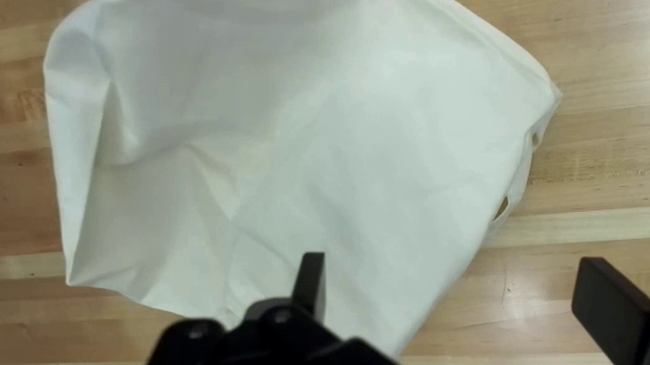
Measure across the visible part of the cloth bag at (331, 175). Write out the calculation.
Real size ≈ 33.9 cm
Edges: (55, 175), (526, 175)
Size in pixels = 526 - 55 = 471 px
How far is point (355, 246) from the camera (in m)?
0.302
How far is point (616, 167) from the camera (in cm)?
35.2
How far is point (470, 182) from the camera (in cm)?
28.7
